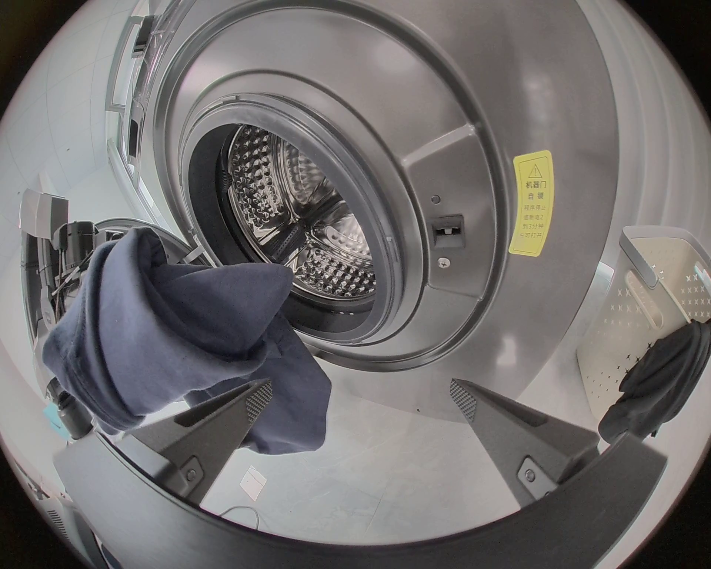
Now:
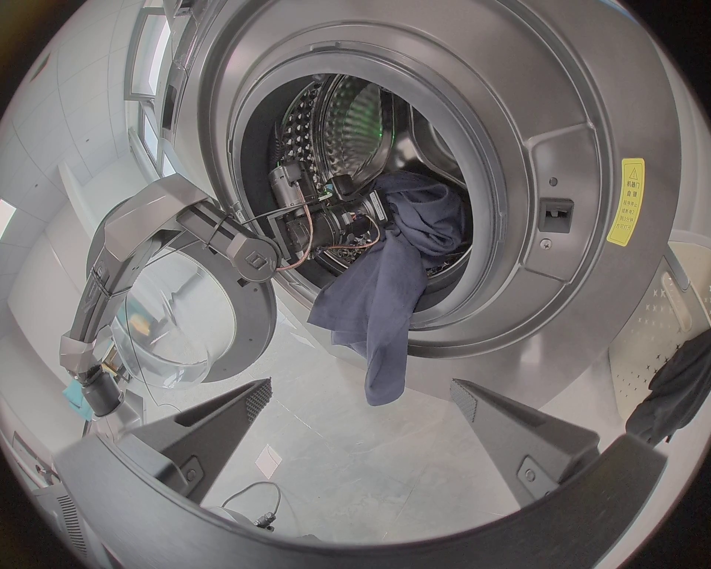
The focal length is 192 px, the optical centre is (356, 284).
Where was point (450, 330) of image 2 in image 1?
[384, 346]
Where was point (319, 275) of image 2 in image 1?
hidden
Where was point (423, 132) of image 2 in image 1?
hidden
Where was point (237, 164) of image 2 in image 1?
[187, 196]
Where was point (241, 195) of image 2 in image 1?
[194, 222]
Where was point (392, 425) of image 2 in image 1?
[357, 439]
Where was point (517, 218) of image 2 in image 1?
[408, 240]
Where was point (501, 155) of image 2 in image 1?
[378, 181]
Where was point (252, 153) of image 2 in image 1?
[200, 185]
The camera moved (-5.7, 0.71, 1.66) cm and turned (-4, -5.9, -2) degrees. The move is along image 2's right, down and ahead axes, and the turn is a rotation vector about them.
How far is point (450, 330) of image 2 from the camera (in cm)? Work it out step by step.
Same point in image 1: (384, 346)
Lens distortion: too large to triangulate
Estimated depth: about 21.4 cm
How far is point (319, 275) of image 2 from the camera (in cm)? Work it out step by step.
Same point in image 1: hidden, so can't triangulate
Estimated depth: about 34.2 cm
